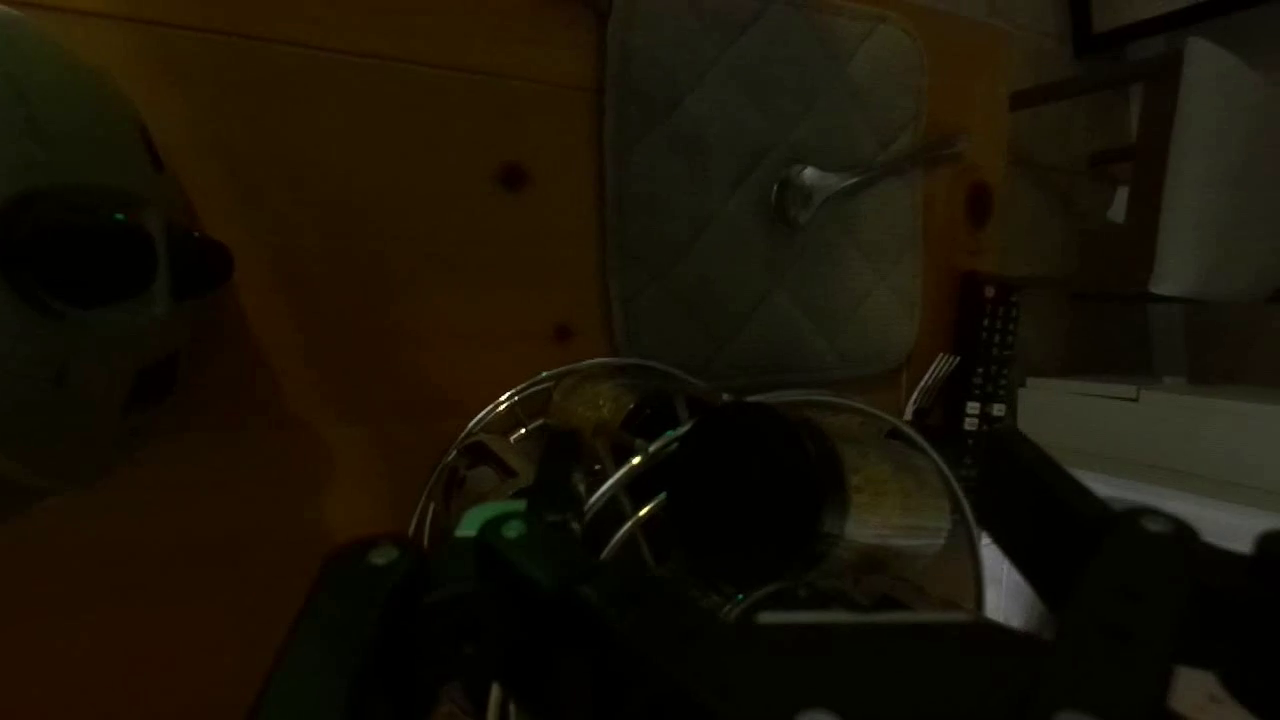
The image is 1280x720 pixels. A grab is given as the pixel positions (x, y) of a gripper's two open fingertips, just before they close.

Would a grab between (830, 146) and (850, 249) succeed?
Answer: No

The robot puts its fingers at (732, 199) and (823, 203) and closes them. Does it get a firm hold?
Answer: No

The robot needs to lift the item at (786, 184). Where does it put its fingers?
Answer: [[765, 139], [807, 255]]

